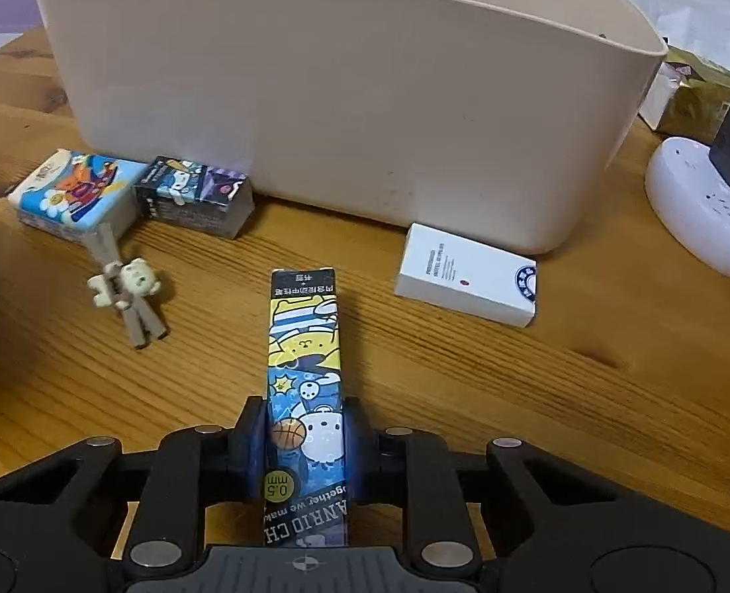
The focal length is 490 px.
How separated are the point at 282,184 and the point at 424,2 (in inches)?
4.24

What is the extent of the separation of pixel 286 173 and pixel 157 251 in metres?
0.068

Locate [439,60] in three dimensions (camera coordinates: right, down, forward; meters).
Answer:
(0.027, -0.078, 0.151)

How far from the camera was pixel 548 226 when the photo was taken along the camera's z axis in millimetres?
205

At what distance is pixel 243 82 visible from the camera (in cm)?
17.4

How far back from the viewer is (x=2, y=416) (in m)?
0.148

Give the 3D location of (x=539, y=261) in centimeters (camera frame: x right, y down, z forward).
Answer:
(8.6, -1.7, 23.3)

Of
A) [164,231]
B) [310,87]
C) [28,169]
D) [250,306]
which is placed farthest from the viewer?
[28,169]

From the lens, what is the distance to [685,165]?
267 millimetres

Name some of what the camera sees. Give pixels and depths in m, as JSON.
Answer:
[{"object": "long cartoon-printed pen box", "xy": [306, 359], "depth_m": 0.137}, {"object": "bin", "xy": [349, 95], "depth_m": 0.170}]

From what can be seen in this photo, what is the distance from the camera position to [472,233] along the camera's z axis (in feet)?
0.707

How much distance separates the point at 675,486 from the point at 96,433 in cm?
22.8

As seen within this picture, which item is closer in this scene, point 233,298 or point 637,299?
point 233,298

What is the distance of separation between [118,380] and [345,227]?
12.2 cm

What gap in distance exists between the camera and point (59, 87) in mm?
305

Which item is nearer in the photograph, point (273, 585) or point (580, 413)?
point (273, 585)

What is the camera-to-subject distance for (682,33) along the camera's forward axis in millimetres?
330

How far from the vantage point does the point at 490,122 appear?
0.547 ft
